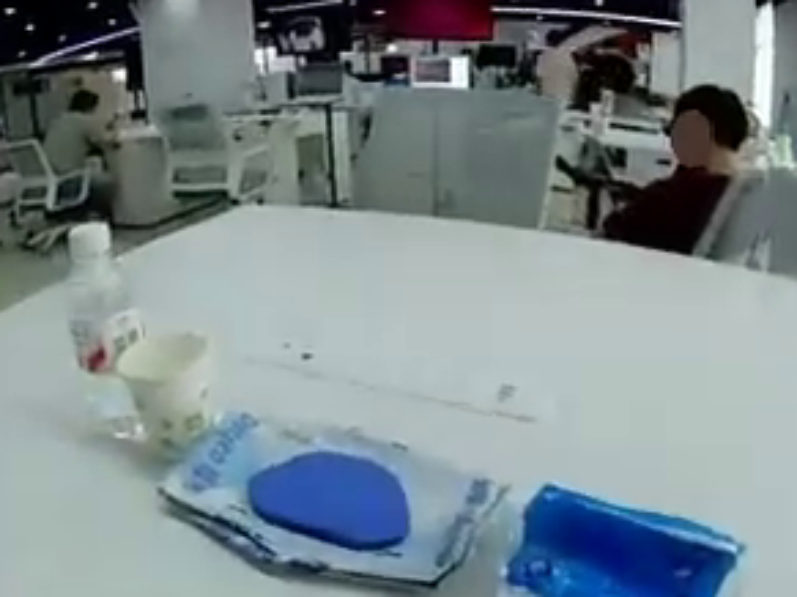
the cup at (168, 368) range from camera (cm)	42.6
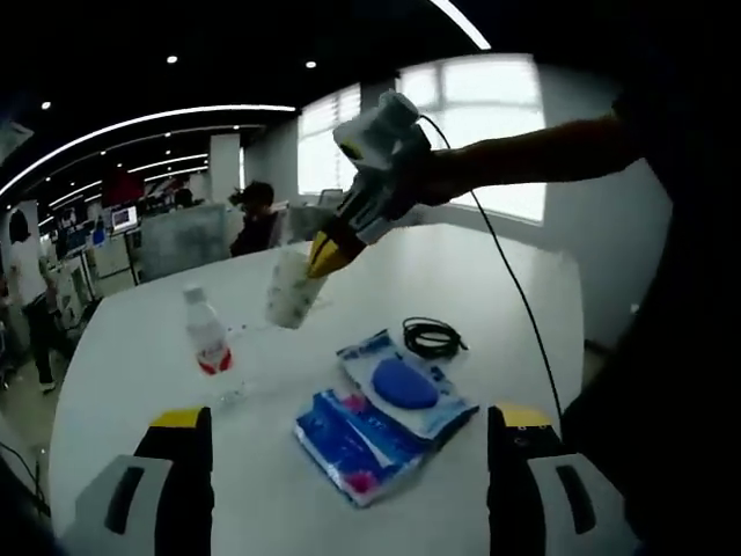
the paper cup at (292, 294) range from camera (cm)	26.8
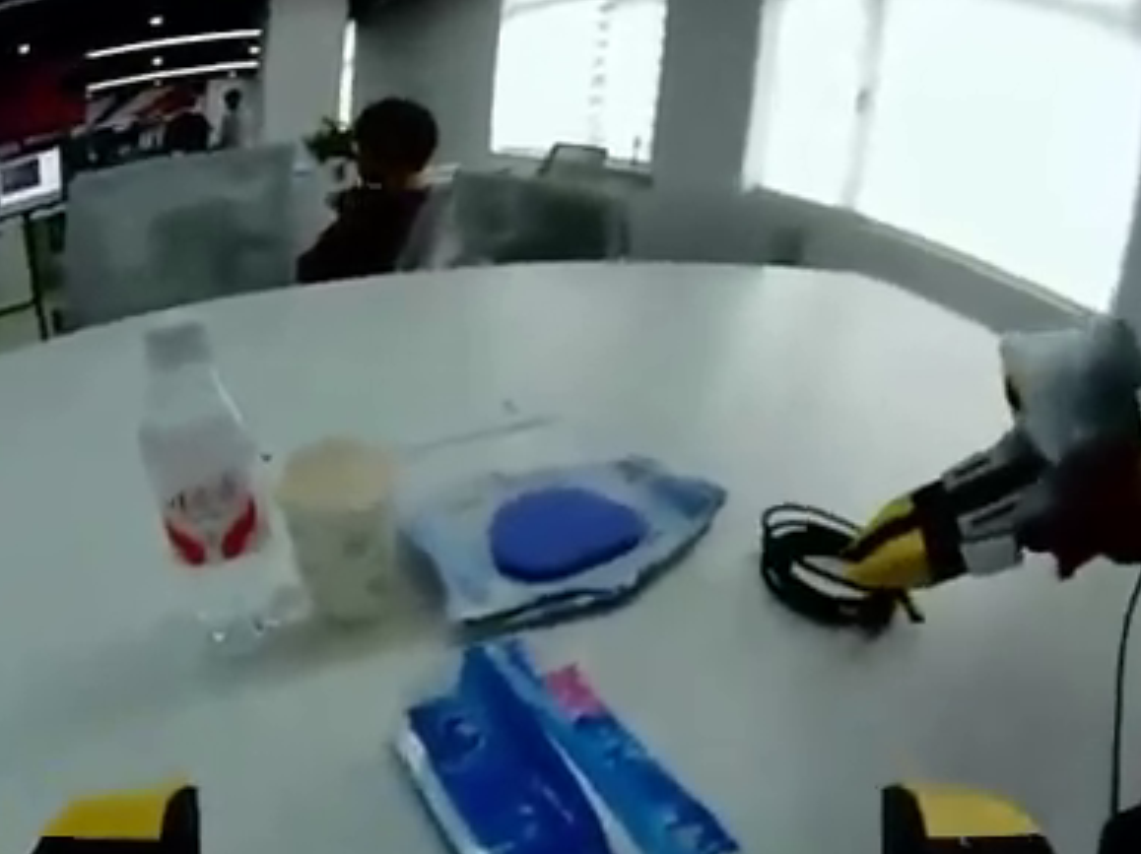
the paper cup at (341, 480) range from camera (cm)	31.9
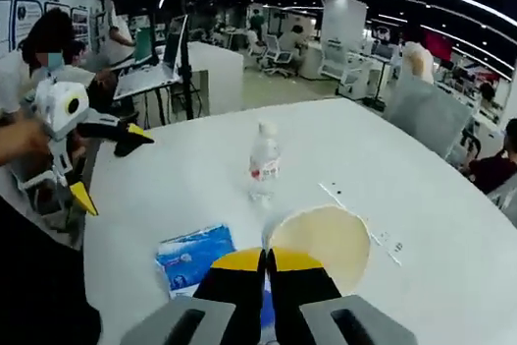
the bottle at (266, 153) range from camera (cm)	38.2
